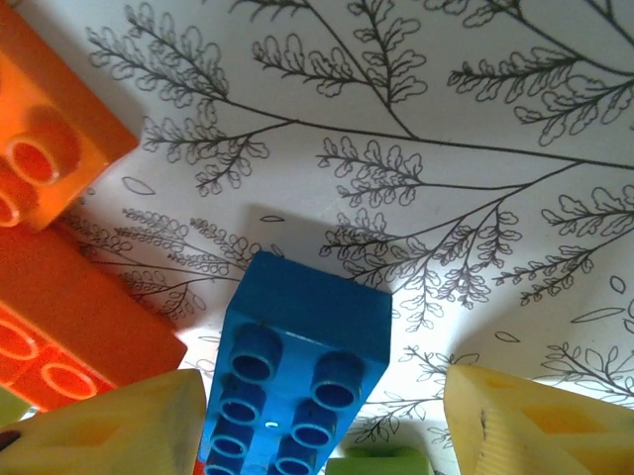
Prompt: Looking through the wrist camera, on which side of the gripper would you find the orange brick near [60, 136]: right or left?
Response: Left

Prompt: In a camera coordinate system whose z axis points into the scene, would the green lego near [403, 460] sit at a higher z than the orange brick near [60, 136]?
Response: Yes

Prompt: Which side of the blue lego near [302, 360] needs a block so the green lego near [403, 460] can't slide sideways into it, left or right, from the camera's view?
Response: Right

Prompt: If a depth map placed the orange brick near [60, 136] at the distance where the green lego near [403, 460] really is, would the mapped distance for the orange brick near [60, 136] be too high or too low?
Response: Too high

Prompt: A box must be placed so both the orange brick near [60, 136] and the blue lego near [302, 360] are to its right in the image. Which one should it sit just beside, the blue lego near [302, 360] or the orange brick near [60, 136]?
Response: The orange brick

